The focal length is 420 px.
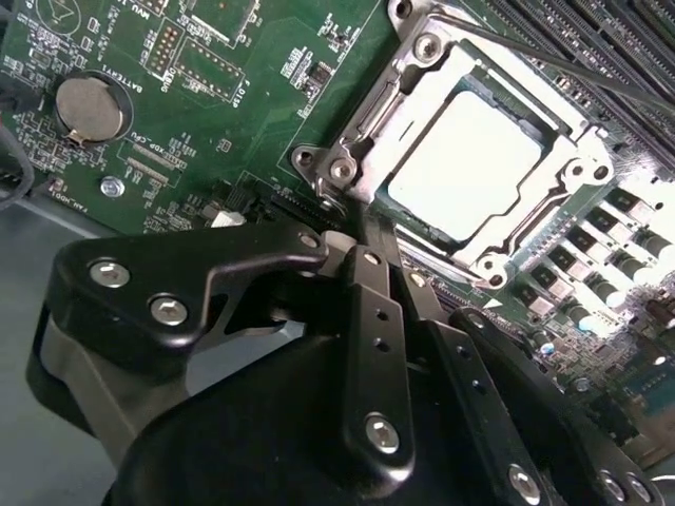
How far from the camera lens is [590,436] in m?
0.09

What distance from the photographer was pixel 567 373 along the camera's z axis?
207 millimetres

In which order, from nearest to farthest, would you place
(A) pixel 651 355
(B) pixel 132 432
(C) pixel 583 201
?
1. (B) pixel 132 432
2. (C) pixel 583 201
3. (A) pixel 651 355

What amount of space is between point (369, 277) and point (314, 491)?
59 mm

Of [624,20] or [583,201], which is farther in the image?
[583,201]

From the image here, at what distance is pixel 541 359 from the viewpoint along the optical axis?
20.1cm

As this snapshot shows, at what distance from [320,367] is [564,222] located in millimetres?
132

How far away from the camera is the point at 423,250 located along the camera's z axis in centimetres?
16.7

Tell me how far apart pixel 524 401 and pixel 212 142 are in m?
0.12

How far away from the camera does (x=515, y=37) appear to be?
0.13 metres

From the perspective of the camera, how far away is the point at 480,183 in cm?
14.8

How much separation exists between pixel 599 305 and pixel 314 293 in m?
0.14

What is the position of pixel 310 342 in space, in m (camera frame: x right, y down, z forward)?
(-0.005, 0.019, 0.086)

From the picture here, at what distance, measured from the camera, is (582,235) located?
0.17m

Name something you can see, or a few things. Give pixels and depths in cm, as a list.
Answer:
- silver metal-framed socket (480, 158): 14.3 cm
- green motherboard (211, 105): 13.9 cm

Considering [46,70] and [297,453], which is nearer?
[297,453]

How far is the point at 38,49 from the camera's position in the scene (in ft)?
0.42

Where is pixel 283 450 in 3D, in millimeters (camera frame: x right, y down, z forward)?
(-8, 30, 62)
